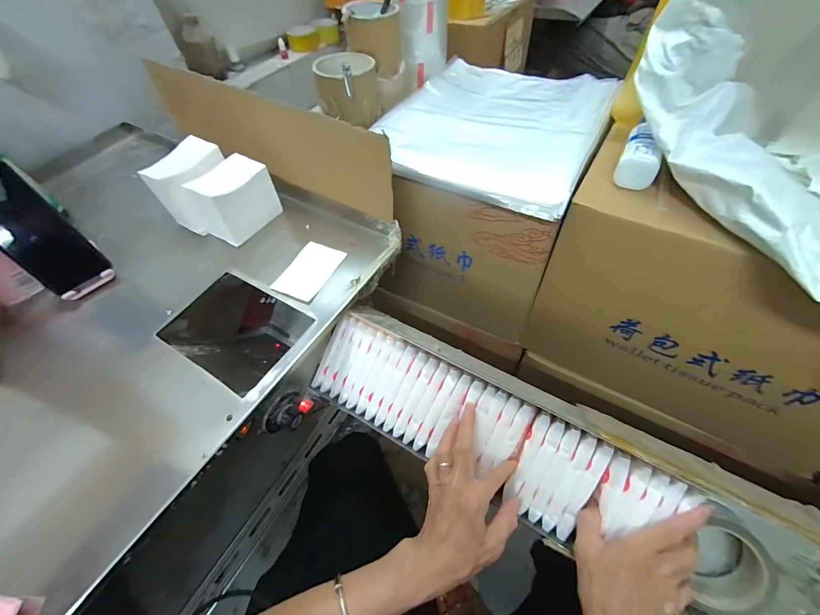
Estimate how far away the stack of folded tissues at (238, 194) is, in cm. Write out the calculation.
Opposite edges: (198, 212), (267, 169)
Physical size ≈ 12.7 cm
Apparent size = √((267 − 198)² + (212 − 169)²) = 81 px
Focal length ≈ 350 px
Depth = focal length × physical size / apparent size = 350 × 12.7 / 81 = 54.9 cm
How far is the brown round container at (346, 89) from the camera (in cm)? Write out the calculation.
Opposite edges: (353, 52), (353, 125)
Physical size ≈ 12.4 cm
Apparent size = 125 − 52 = 73 px
Depth = focal length × physical size / apparent size = 350 × 12.4 / 73 = 59.5 cm
